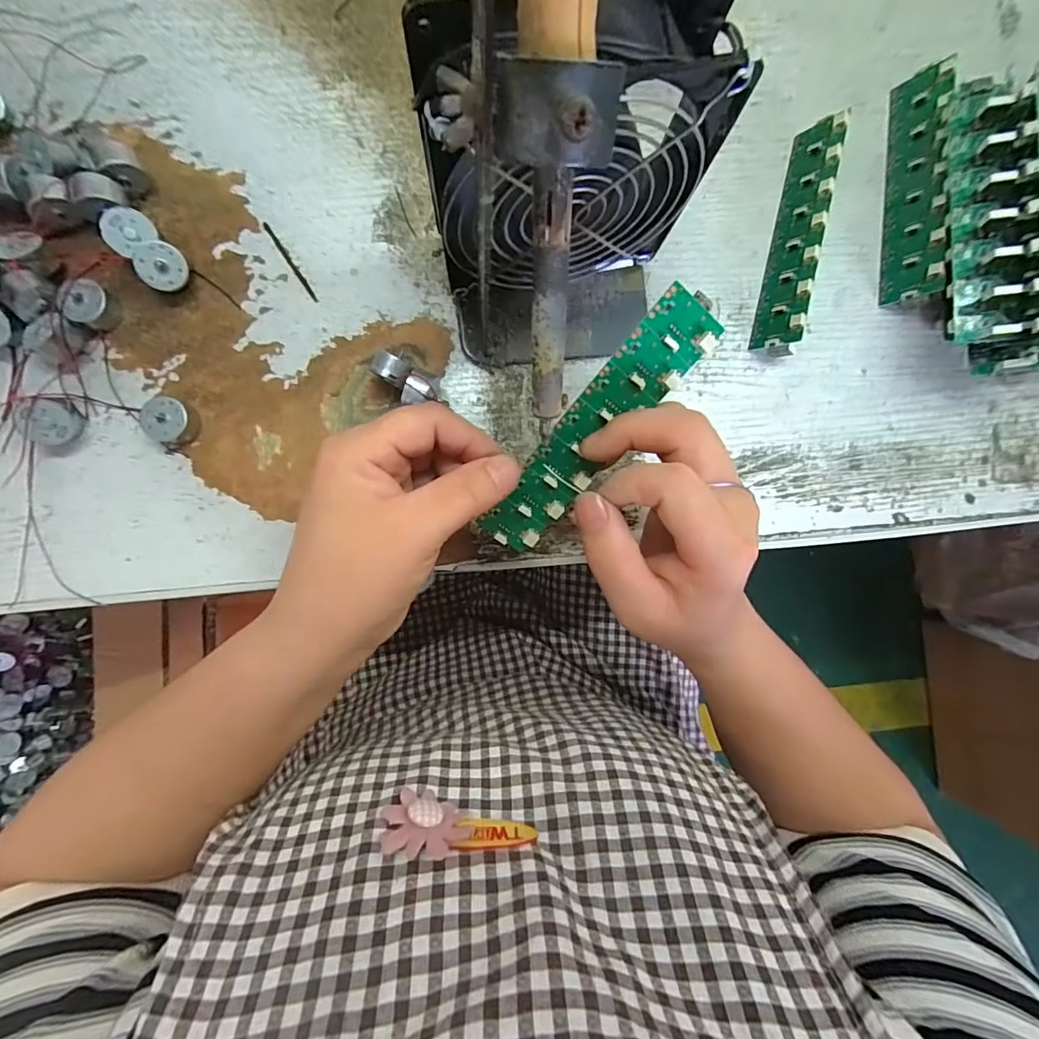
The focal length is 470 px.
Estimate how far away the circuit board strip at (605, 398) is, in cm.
21.3
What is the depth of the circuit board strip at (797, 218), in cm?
27.1
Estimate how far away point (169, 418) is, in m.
0.244
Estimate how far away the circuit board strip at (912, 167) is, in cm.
27.4
